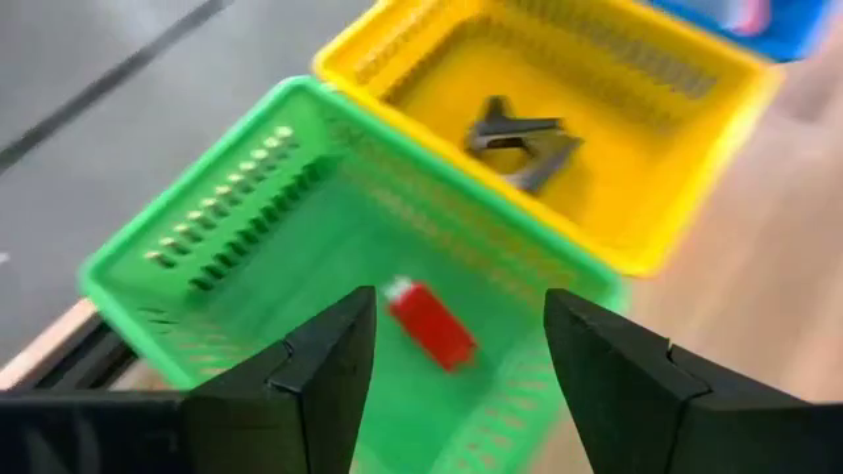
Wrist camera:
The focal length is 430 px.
* **the small red stapler at [428, 323] actual length:** 0.045 metres.
* **nearer the camera, the small red stapler at [428, 323] or the silvery staple remover at [519, 138]:** The small red stapler.
